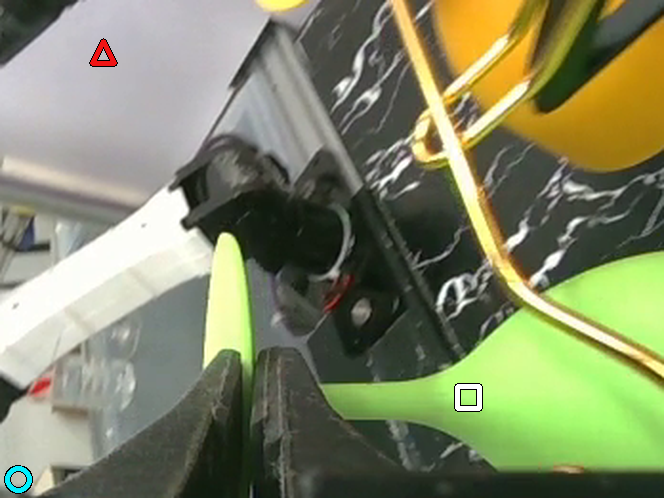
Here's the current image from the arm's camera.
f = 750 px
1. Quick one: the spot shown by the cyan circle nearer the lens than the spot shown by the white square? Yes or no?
no
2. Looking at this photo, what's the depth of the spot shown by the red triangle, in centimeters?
79.1
